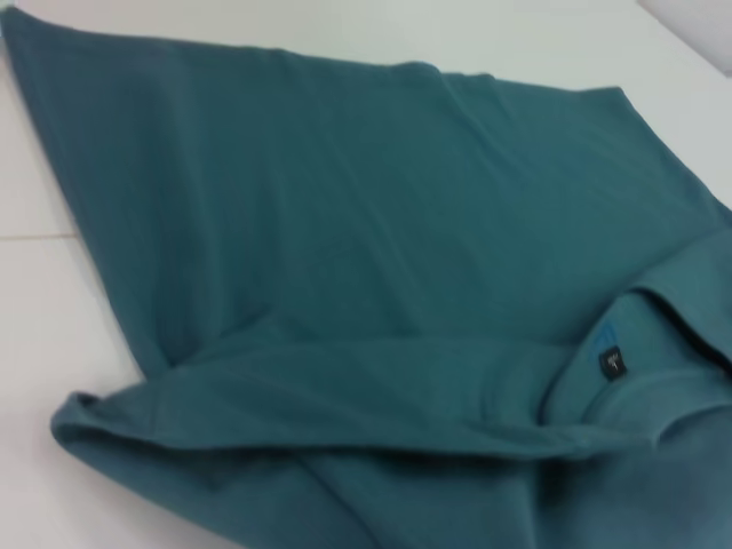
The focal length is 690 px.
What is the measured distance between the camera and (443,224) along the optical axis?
421 millimetres

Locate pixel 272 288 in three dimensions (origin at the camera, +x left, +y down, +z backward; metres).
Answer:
(0.041, 0.005, -0.332)

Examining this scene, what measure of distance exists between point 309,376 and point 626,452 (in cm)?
15.7

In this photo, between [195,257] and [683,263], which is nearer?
[195,257]

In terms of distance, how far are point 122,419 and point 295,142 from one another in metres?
0.22

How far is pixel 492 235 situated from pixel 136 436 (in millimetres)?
255

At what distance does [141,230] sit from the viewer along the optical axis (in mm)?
329

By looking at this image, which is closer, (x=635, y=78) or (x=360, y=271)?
(x=360, y=271)

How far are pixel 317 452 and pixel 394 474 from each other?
0.03m

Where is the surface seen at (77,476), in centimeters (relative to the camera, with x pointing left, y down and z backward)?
(9.6, 6.8, -24.1)

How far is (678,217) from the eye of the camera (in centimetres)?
53.3

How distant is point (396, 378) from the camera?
1.045 feet

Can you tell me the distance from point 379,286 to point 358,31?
304 mm

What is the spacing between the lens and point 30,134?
0.35 meters

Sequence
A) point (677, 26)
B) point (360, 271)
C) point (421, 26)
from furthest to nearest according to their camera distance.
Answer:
1. point (677, 26)
2. point (421, 26)
3. point (360, 271)

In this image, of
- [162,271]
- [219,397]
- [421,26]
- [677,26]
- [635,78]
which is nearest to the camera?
[219,397]

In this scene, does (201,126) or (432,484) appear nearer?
(432,484)

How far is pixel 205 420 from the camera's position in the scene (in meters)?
0.27

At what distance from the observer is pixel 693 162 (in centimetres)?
63.3

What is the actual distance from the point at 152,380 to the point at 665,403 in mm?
258

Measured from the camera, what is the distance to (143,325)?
0.29 meters

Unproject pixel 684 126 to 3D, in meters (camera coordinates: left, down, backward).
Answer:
(-0.319, -0.150, -0.690)

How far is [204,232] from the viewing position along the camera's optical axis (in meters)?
0.34
